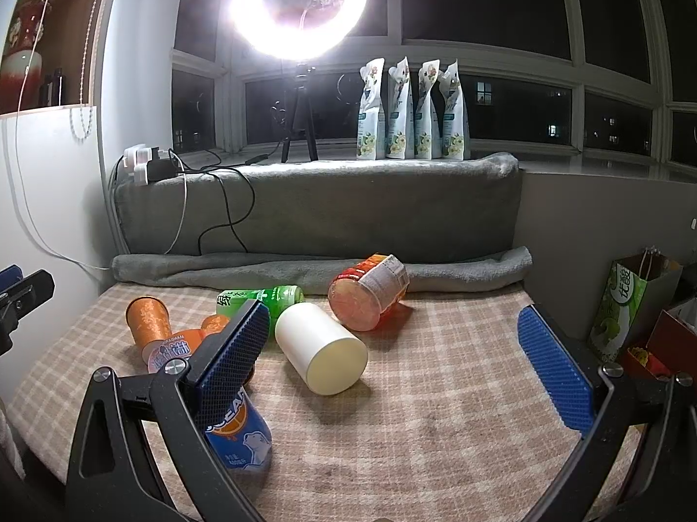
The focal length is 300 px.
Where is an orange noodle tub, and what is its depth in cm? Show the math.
Location: (371, 292)
Edge pixels: (345, 270), (389, 308)
Size in pixels = sqrt((389 - 345)^2 + (308 - 270)^2) = 58 px
True size: about 7.2 cm
Distance from the camera = focal length * true size / size in pixels = 300 * 7.2 / 58 = 37.2 cm
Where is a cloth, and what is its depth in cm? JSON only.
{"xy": [439, 423], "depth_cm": 23.5}
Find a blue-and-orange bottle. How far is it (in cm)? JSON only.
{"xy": [237, 430], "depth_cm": 15.6}
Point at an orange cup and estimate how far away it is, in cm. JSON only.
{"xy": [148, 318], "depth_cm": 27.4}
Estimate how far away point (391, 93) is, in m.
0.614
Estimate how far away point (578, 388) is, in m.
0.061
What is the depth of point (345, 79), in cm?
112.9
